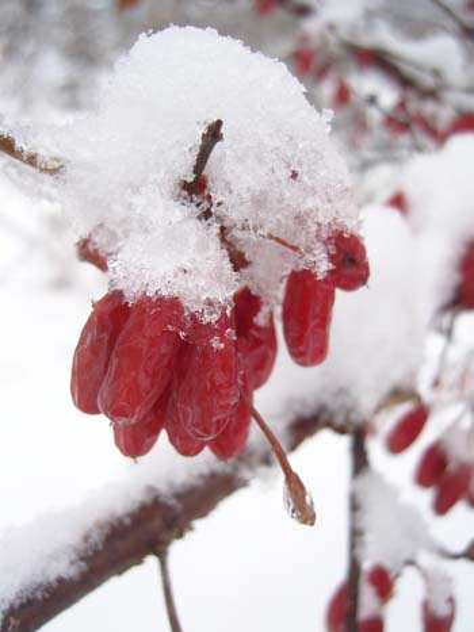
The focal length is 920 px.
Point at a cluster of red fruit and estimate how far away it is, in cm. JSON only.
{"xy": [199, 359], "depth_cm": 7.3}
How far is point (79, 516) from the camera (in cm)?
8.8
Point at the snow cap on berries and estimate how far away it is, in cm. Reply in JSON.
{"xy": [240, 171], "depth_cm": 7.2}
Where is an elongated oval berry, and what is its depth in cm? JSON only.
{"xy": [207, 382], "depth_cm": 7.2}
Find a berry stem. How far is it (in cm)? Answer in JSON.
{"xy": [290, 475], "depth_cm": 7.2}
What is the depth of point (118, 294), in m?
0.08
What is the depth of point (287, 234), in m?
0.08
